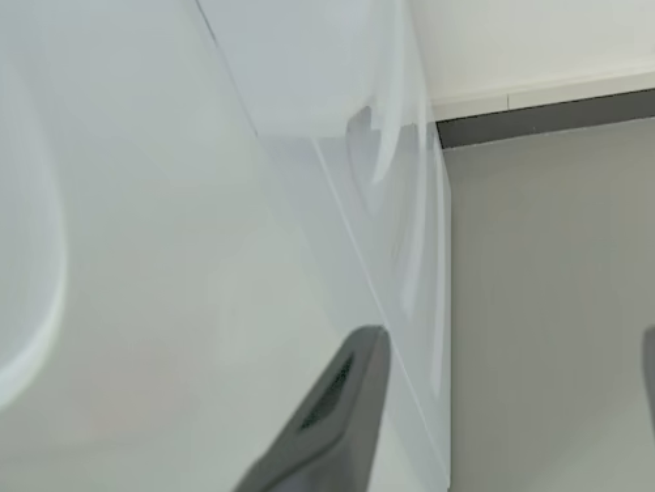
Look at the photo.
### Depth-wise, the spot at pixel (404, 72) or the spot at pixel (573, 77): which comes first? Tell me briefly.
Going with the spot at pixel (404, 72).

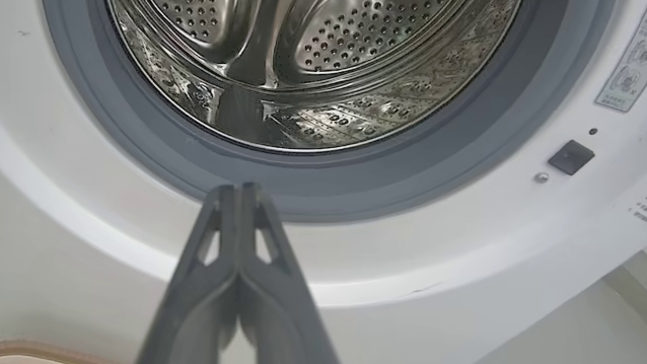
### Depth-wise, the spot at pixel (321, 250) or the spot at pixel (558, 330): which comes first? Tell me briefly.
Going with the spot at pixel (321, 250).

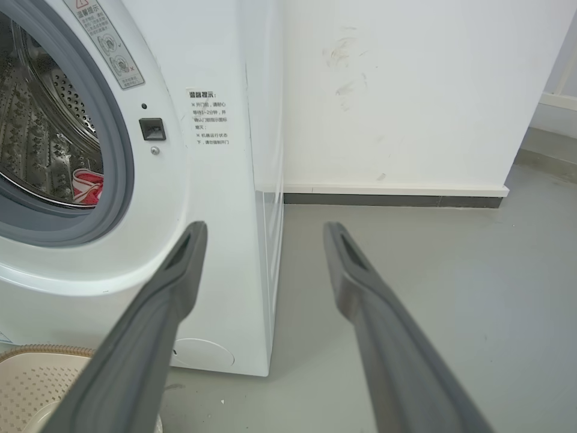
### Depth-wise, the spot at pixel (193, 381) or the spot at pixel (493, 243): which comes first? Tell me briefly.
Going with the spot at pixel (193, 381).

